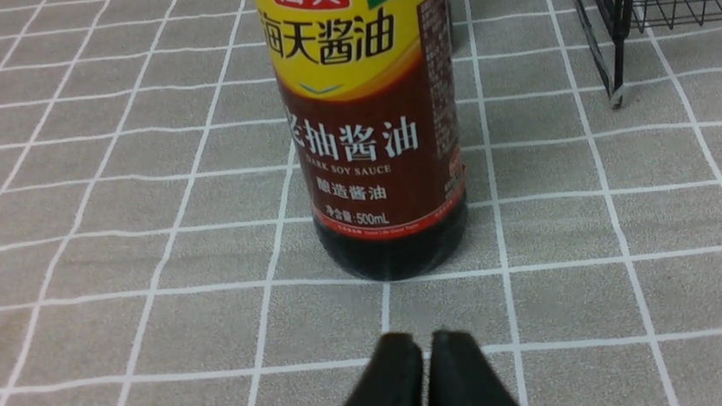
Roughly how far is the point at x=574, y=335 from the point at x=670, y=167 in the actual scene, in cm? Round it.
approx 10 centimeters

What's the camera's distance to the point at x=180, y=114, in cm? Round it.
The depth is 42 centimeters.

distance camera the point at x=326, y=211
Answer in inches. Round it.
Somewhere near 12 inches.

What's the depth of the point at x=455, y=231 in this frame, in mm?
Roughly 306 millimeters from the viewpoint.

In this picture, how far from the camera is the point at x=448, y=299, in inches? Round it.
12 inches or so.

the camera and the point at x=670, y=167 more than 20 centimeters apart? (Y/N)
Y

